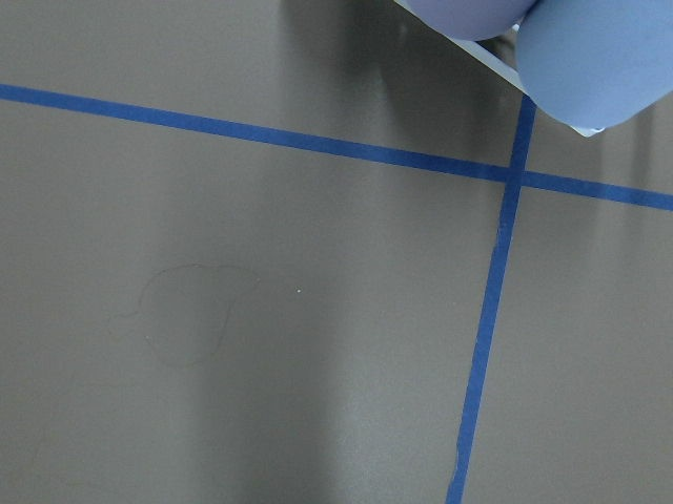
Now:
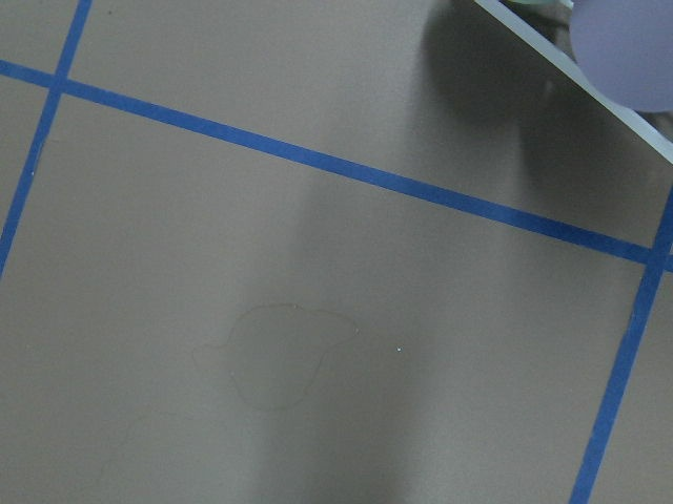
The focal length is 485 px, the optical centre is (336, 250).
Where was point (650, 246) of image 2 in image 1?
[507, 165]
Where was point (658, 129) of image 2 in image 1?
[500, 57]
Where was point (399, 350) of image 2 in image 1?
[299, 291]
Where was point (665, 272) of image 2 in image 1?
[522, 187]
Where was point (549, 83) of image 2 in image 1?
[402, 24]
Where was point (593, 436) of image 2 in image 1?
[478, 340]
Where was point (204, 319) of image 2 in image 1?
[113, 291]
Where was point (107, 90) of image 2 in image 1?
out of view
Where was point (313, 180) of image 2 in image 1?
[198, 143]
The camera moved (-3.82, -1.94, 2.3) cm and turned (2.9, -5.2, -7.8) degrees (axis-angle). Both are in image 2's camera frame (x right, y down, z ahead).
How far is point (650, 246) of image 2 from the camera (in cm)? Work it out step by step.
Match in image 1: (507, 165)
Lens distortion: small
With the camera's turn undone = (507, 165) rotated by (-2.9, 5.2, 7.8) degrees = (566, 215)
Shift in x = 566 - 650 = -84 px
Pixels from centre = 566 - 336 = 230 px
Depth = (focal length · move right - pixels from centre · move ahead) / shift = (485 · (-3.82) - 230 · 2.3) / (-84) = (-1852.7 - 529) / (-84) = -2381.7 / (-84) = 28.4 cm
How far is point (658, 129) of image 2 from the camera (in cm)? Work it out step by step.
Match in image 1: (500, 57)
Lens distortion: small
With the camera's turn undone = (500, 57) rotated by (-2.9, 5.2, 7.8) degrees = (571, 105)
Shift in x = 571 - 658 = -87 px
Pixels from centre = 571 - 336 = 235 px
Depth = (focal length · move right - pixels from centre · move ahead) / shift = (485 · (-3.82) - 235 · 2.3) / (-87) = (-1852.7 - 540.5) / (-87) = -2393.2 / (-87) = 27.5 cm
